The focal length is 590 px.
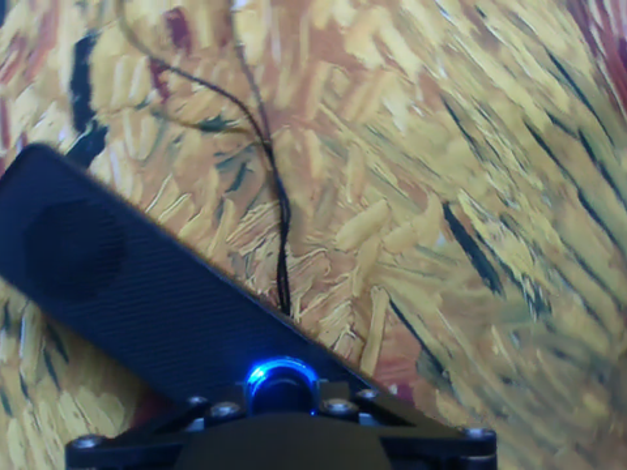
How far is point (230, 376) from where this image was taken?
266 mm

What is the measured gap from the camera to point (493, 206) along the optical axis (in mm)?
347

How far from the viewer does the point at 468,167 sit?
346 mm

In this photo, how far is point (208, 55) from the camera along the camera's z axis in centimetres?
32.4

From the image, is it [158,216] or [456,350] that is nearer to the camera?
[158,216]

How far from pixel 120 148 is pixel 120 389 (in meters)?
0.129

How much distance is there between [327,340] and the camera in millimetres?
328

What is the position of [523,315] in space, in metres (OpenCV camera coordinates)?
(0.121, 0.046, 0.347)

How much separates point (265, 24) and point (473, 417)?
0.251m

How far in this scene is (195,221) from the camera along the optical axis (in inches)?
12.60

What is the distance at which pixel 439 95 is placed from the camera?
0.345 meters

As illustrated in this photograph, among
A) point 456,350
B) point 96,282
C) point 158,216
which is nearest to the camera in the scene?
point 96,282

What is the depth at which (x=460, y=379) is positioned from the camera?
1.116ft

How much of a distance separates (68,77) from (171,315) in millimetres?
147

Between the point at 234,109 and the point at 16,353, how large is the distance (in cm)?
17.3

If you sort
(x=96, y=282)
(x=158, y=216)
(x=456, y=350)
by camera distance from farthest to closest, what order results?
(x=456, y=350) → (x=158, y=216) → (x=96, y=282)

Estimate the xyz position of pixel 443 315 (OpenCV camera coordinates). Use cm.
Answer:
(7.4, 4.6, 34.0)

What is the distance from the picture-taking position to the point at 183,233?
319 millimetres

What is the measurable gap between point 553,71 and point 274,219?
0.188 m

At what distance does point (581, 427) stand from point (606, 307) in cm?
7.1

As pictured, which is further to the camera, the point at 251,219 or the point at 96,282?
the point at 251,219

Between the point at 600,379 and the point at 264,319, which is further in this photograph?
the point at 600,379

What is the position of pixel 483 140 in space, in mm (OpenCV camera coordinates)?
(99, -55, 348)
